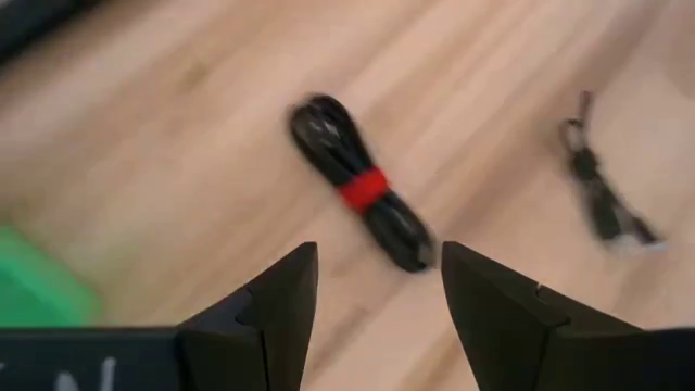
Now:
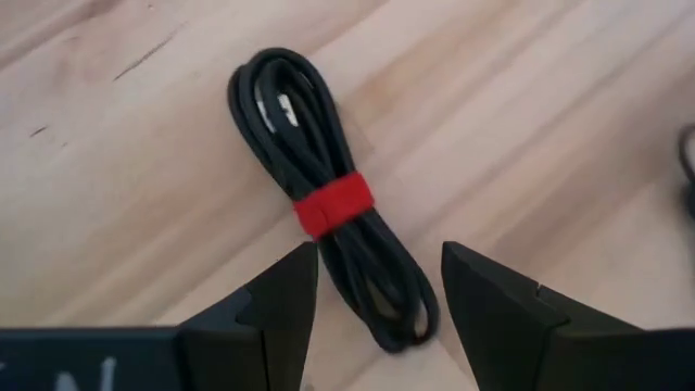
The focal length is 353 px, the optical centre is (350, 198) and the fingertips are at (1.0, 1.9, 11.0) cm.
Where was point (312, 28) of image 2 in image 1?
[335, 77]
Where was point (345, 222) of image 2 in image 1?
[373, 198]
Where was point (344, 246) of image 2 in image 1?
[374, 215]
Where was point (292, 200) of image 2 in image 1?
[339, 187]
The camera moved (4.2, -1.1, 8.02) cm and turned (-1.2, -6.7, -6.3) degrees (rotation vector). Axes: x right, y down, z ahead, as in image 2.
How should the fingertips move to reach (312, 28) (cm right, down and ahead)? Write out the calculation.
In image 1: (335, 77)
Lens distortion: small
With the camera's turn undone = (335, 77) rotated by (1.2, 6.7, 6.3) degrees = (390, 70)
Disparity in x = 390 − 312 = 78 px
Pixels from centre = 390 − 350 = 40 px
Depth = (focal length × move right − pixels from centre × move ahead) / disparity = (353 × 4.2 − 40 × 8.02) / 78 = (1482.6 − 320.8) / 78 = 1161.8 / 78 = 14.9 cm
Right of the camera = (x − centre x) × depth / focal length = (312 − 350) × 14.9 / 353 = -1.6 cm
Down from the camera = (y − centre y) × depth / focal length = (28 − 198) × 14.9 / 353 = -7.2 cm
From the fingertips = (right, down, depth) − fingertips = (-1.6, -7.2, 14.9) − (1.0, 1.9, 11.0) = (-2.6, -9.1, 3.9) cm
Between the fingers? no
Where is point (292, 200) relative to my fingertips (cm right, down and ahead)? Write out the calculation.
In image 1: (339, 187)
Lens distortion: small
With the camera's turn undone = (339, 187) rotated by (1.2, 6.7, 6.3) degrees = (382, 181)
Disparity in x = 382 − 292 = 90 px
Pixels from centre = 382 − 350 = 32 px
Depth = (focal length × move right − pixels from centre × move ahead) / disparity = (353 × 4.2 − 32 × 8.02) / 90 = (1482.6 − 256.64) / 90 = 1225.96 / 90 = 13.6 cm
Right of the camera = (x − centre x) × depth / focal length = (292 − 350) × 13.6 / 353 = -2.2 cm
Down from the camera = (y − centre y) × depth / focal length = (200 − 198) × 13.6 / 353 = 0.1 cm
From the fingertips = (right, down, depth) − fingertips = (-2.2, 0.1, 13.6) − (1.0, 1.9, 11.0) = (-3.2, -1.8, 2.6) cm
Between the fingers? no
